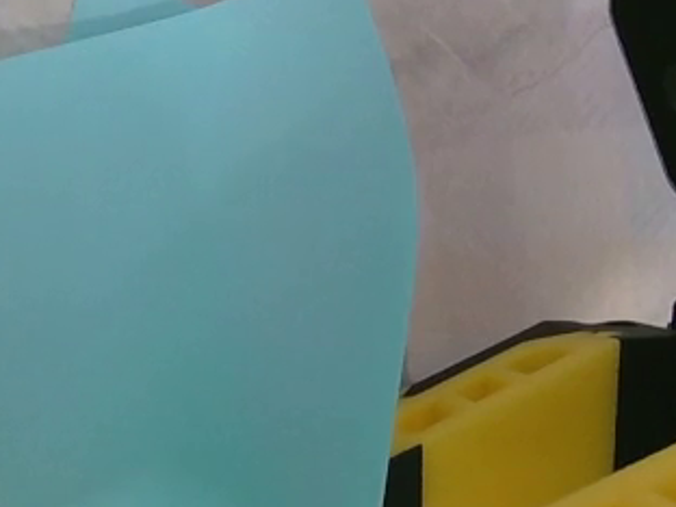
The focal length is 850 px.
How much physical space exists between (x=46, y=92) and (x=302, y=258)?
0.051 meters

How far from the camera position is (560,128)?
0.221 meters

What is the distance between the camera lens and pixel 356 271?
15.5cm

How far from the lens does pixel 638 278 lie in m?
0.257

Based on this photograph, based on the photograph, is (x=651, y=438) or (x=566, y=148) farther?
(x=566, y=148)

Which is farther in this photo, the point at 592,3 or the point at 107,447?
the point at 592,3

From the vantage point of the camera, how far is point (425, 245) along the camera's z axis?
173mm

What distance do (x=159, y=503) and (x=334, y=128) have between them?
7.2cm

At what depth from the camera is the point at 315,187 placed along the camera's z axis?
14.8 centimetres

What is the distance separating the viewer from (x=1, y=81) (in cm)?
10.5

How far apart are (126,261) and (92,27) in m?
0.031

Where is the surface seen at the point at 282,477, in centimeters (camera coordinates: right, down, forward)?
(-0.9, 3.7, 13.7)

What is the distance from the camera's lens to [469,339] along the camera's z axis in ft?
0.605

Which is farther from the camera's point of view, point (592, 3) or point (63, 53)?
point (592, 3)

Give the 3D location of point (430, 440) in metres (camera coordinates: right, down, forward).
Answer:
(0.015, 0.030, 0.133)

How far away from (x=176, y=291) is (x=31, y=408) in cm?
2.8

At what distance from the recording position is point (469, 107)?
188 millimetres

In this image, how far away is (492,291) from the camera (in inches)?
7.58

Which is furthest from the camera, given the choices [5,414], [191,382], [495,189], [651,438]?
[495,189]

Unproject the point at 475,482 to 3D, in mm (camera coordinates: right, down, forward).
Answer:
(22, 37, 136)

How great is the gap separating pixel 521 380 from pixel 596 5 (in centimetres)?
13.6

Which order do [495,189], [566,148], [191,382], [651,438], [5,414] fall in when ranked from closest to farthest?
1. [5,414]
2. [191,382]
3. [651,438]
4. [495,189]
5. [566,148]

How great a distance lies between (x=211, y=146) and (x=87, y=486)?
0.053 meters
